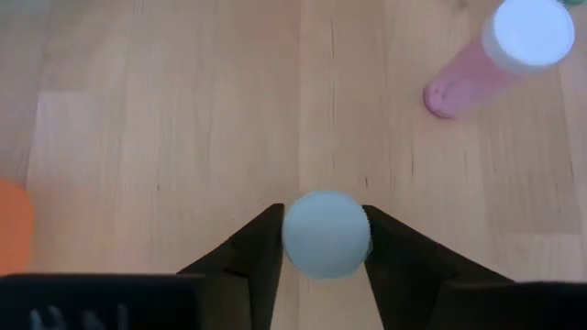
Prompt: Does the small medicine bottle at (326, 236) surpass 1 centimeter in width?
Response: yes

